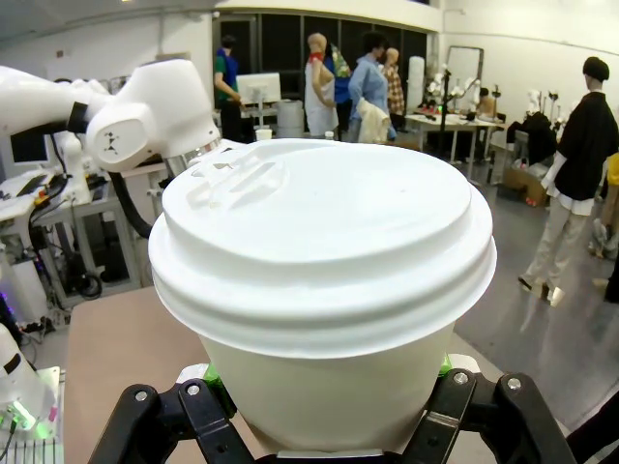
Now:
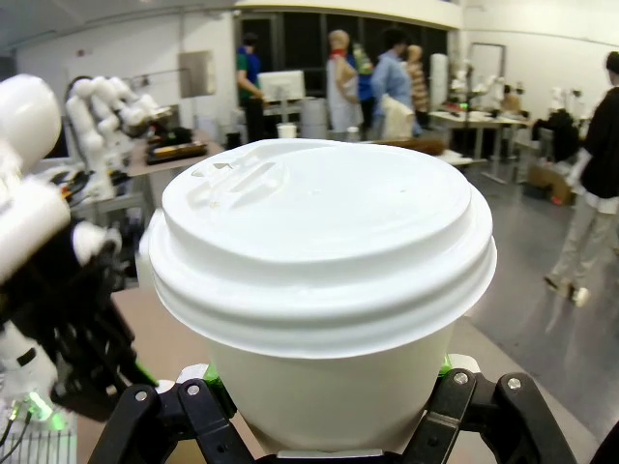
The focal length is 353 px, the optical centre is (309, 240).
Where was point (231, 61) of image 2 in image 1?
[209, 63]
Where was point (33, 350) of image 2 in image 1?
[17, 356]
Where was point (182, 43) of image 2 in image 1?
[161, 44]
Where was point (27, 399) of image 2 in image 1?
[11, 408]
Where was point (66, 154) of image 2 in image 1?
[44, 157]
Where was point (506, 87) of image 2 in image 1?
[482, 90]
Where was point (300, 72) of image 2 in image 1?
[277, 75]
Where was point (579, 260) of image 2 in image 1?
[554, 260]
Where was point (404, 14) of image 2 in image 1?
[382, 17]
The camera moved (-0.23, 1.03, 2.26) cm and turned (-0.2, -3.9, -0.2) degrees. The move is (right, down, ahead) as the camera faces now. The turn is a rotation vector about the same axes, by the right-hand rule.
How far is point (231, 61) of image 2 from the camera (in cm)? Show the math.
Match in image 1: (209, 63)
Lens distortion: too large to triangulate
Depth by eye ~ 548.5 cm
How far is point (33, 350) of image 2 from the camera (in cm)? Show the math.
Match in image 1: (17, 356)
Lens distortion: too large to triangulate
Depth by eye ~ 57.1 cm
